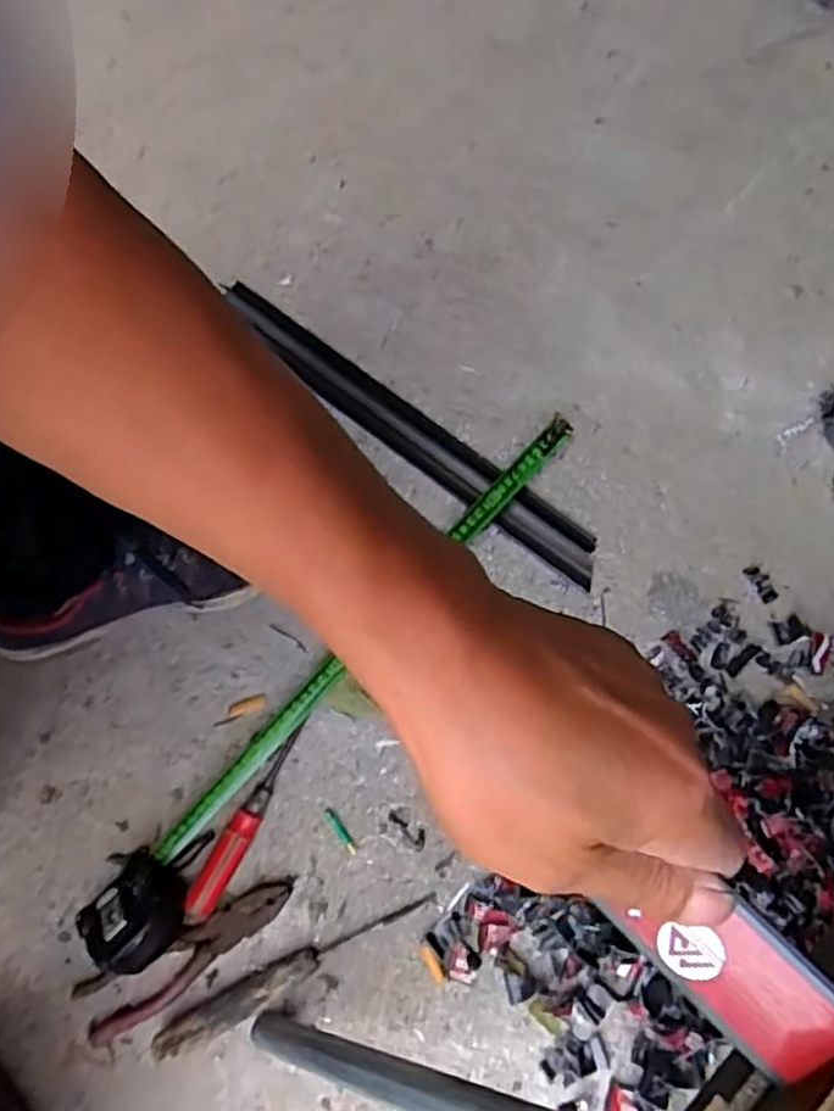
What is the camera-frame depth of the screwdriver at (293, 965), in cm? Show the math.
Edges: (154, 1057), (433, 892)
Real size across the line of sight ≈ 24.5 cm
Size in pixels = √((433 − 154)² + (1057 − 892)²) = 324 px
Focal length ≈ 760 px
Distance from the camera = focal length × real size ÷ size in pixels = 760 × 24.5 ÷ 324 = 57.5 cm
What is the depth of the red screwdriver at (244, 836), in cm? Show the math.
Edges: (299, 725), (188, 924)
Real size across the line of sight ≈ 18.4 cm
Size in pixels = √((299 − 188)² + (924 − 725)²) = 228 px
Distance from the camera = focal length × real size ÷ size in pixels = 760 × 18.4 ÷ 228 = 61.3 cm
